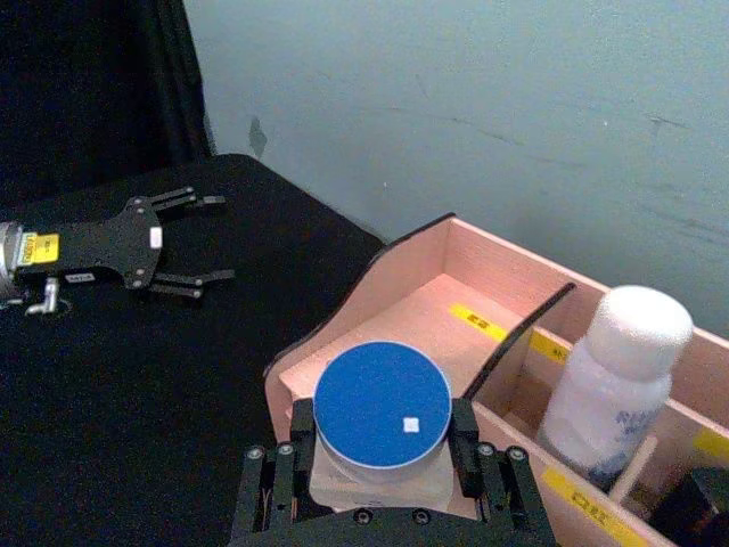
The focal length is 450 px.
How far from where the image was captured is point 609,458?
0.706 ft

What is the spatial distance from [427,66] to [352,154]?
17.6 centimetres

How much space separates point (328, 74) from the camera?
55.5 cm

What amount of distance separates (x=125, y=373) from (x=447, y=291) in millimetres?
301

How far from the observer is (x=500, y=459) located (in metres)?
0.135

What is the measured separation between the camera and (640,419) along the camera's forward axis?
19.7 centimetres

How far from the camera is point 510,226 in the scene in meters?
0.422

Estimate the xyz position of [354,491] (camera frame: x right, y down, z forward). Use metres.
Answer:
(-0.002, 0.070, 0.143)

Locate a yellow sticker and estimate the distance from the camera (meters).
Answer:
[40, 246], 0.324 meters

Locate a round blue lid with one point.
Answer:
(378, 393)

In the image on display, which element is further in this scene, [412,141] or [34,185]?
[34,185]

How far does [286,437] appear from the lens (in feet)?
1.097

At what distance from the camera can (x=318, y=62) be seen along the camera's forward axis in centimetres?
56.0

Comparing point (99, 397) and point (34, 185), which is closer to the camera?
point (99, 397)

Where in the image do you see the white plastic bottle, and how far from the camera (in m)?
(609, 382), 0.194 m

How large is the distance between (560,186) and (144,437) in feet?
1.292

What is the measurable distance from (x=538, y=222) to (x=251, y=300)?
0.998 ft

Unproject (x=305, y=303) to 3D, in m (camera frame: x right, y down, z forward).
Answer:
(-0.061, 0.033, 0.490)

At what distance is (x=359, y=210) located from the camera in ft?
2.031

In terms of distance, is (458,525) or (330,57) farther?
(330,57)
